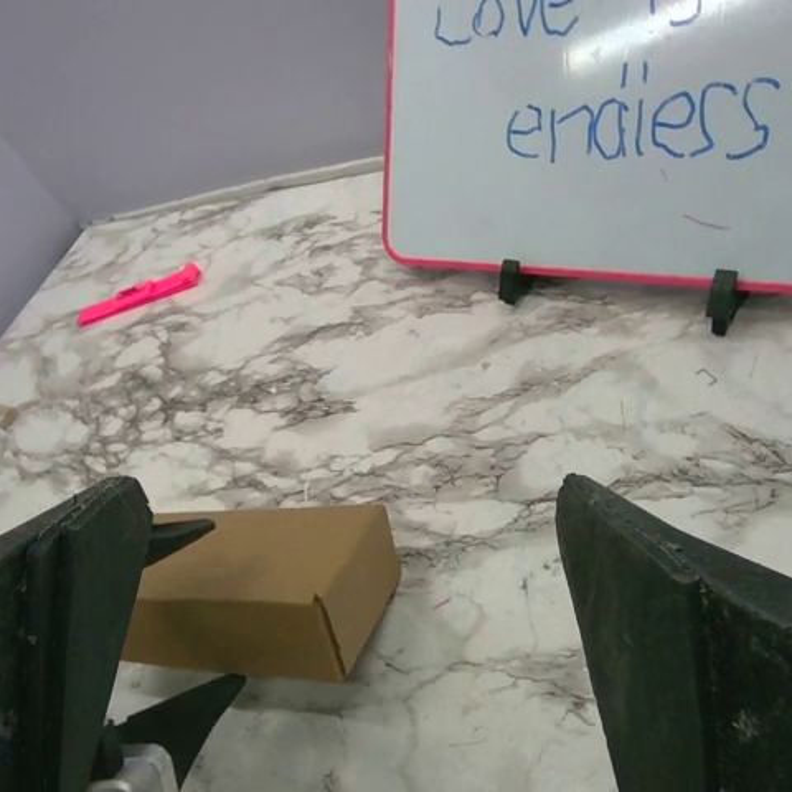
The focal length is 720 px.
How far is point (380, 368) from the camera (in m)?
0.573
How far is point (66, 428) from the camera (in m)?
0.697
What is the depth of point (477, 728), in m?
0.370
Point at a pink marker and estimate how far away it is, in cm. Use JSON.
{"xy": [172, 284], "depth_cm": 77.7}
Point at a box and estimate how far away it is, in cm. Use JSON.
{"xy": [259, 606], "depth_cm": 36.2}
